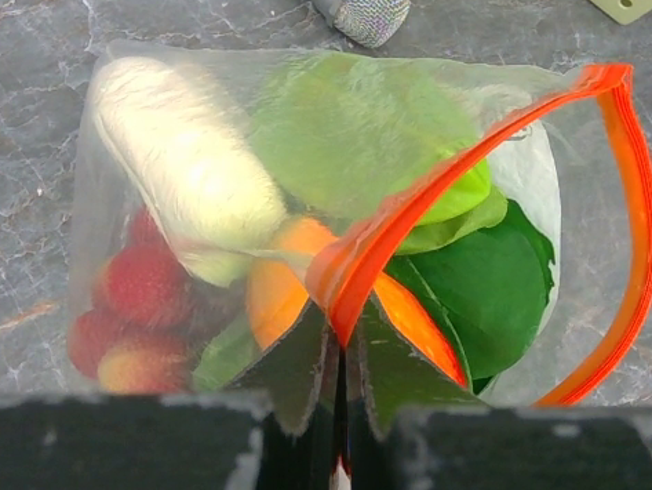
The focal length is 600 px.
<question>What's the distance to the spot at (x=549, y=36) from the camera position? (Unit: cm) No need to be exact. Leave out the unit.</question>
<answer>40</answer>
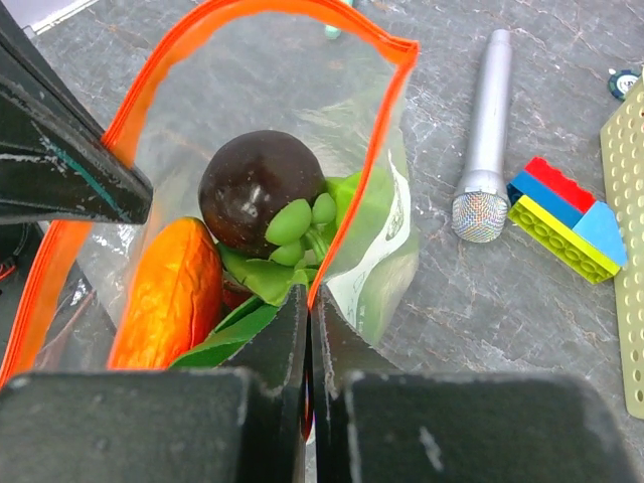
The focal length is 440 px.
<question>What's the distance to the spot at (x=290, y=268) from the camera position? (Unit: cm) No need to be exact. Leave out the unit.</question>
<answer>21</answer>
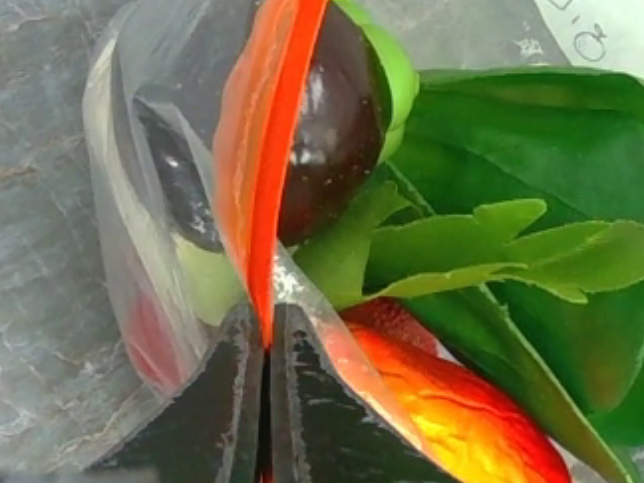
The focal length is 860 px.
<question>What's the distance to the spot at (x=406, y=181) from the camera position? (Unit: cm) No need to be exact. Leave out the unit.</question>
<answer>22</answer>
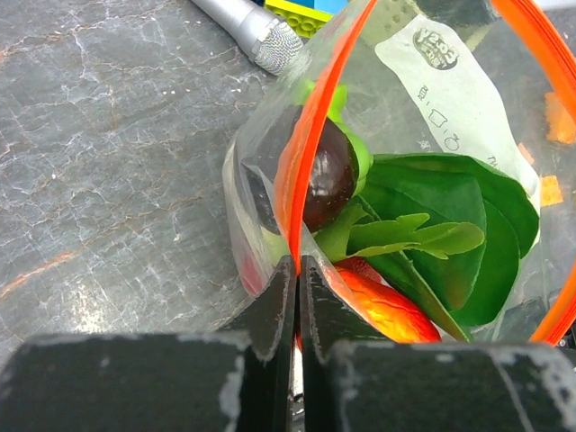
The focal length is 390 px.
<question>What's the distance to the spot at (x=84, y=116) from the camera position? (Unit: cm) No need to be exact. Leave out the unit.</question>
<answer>33</answer>
